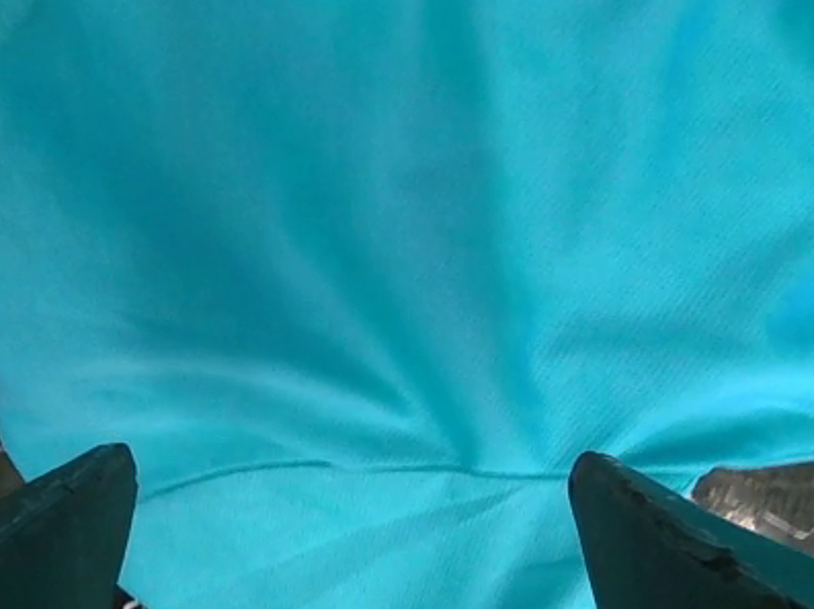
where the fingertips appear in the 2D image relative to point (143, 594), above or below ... Above.
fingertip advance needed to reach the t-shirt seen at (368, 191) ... 69 millimeters.
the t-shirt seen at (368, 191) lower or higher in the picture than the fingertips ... Higher.
